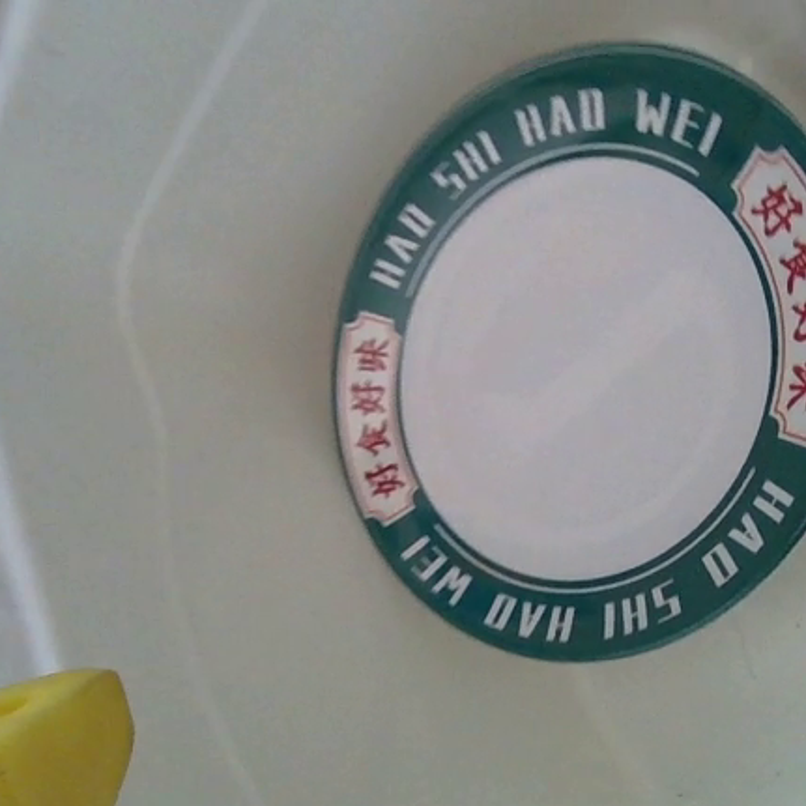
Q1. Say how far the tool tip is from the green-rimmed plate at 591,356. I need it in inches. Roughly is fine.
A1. Around 6 in.

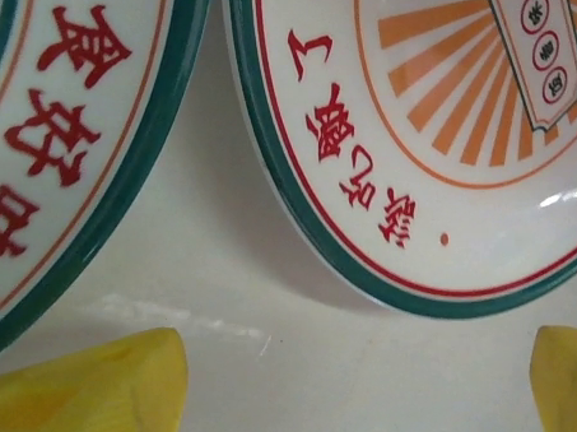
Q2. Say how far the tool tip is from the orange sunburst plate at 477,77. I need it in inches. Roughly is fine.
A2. Around 3 in.

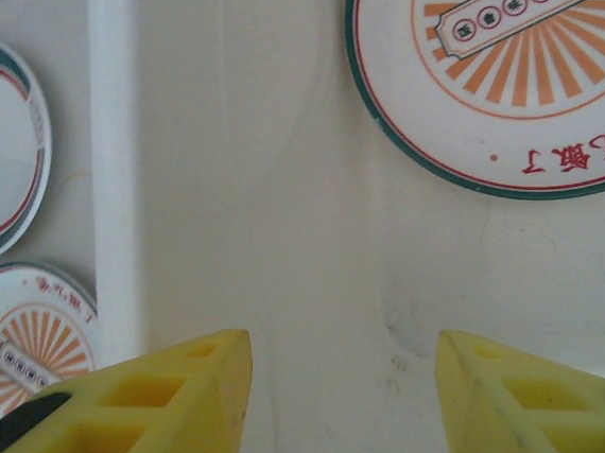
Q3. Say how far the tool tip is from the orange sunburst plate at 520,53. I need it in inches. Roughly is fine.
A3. Around 7 in.

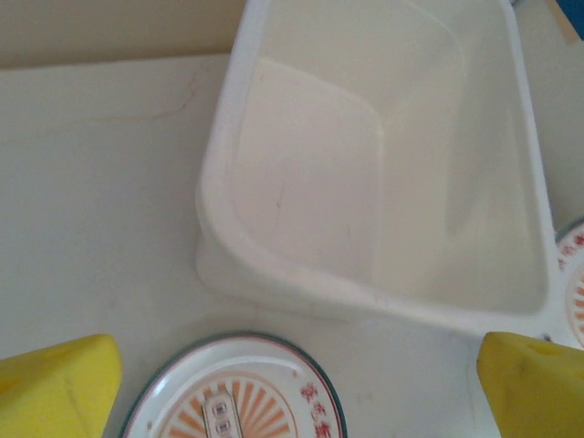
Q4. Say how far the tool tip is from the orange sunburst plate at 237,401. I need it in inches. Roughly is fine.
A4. Around 9 in.

